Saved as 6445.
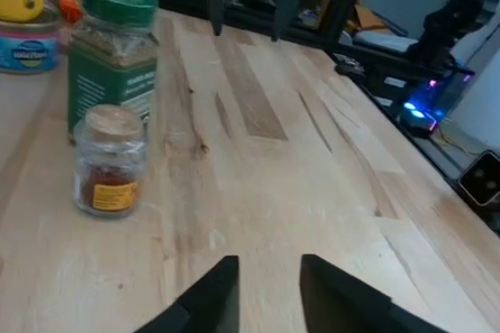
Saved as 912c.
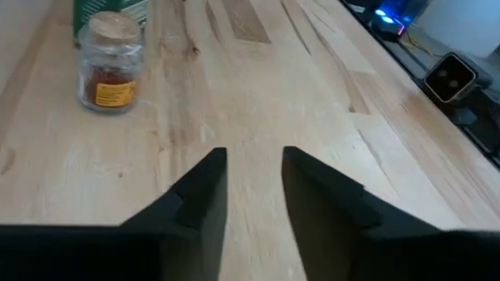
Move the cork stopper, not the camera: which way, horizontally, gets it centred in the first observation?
right
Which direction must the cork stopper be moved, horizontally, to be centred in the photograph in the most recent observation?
right
